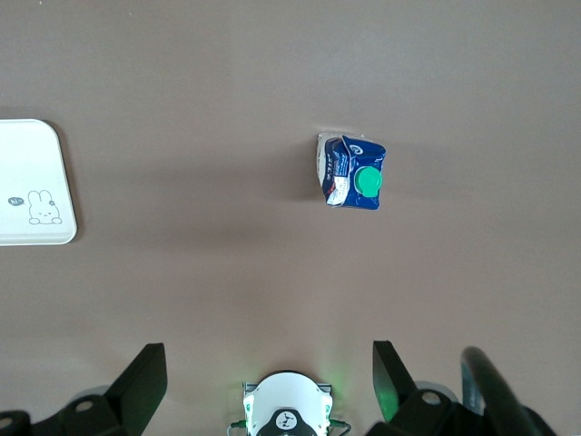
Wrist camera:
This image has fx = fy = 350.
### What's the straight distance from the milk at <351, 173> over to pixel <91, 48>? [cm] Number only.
46.5

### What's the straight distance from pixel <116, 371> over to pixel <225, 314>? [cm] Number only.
27.8

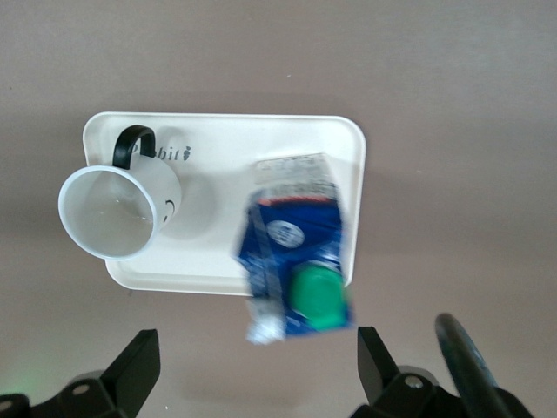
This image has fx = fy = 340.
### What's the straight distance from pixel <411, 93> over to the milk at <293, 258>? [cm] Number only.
22.7

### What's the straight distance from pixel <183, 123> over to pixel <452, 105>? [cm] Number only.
28.2

